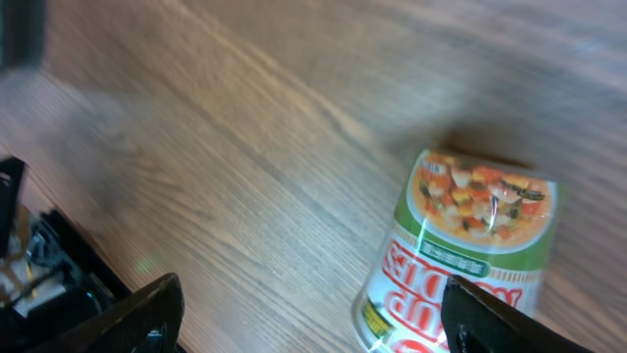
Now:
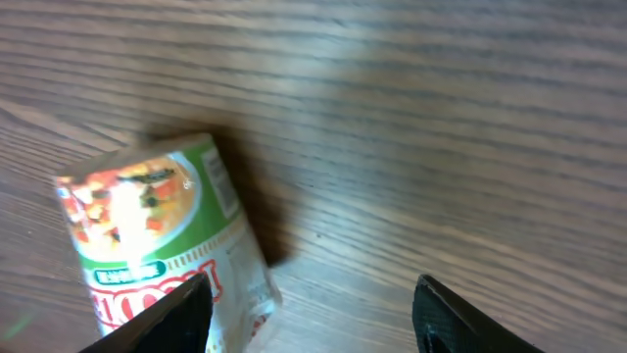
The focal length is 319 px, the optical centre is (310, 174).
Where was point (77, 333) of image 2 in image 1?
[224, 307]
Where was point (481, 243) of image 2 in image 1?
out of view
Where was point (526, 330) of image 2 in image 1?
out of view
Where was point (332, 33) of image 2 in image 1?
out of view
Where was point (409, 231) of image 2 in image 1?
out of view
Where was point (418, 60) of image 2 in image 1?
out of view
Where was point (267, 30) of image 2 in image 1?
out of view
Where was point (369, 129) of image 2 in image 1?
out of view
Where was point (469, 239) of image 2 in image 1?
out of view
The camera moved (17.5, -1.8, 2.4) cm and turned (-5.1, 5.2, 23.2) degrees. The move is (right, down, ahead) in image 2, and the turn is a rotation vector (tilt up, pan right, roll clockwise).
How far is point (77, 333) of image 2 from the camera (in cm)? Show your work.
Match in image 1: (224, 307)
Lens distortion: small
Corrected for the turn = (224, 307) rotated by (5.1, -5.2, -23.2) degrees = (250, 306)
Parallax in x = 250 - 77 = 173 px
Pixels from centre = 250 - 310 = -60 px
Depth = (focal length · move right - pixels from centre · move ahead) / parallax = (319 · 17.5 - (-60) · 2.4) / 173 = (5582.5 - (-144)) / 173 = 5726.5 / 173 = 33.1 cm
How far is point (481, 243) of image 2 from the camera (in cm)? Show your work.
Match in image 1: out of view, so can't triangulate
Depth by eye ≈ 17.1 cm
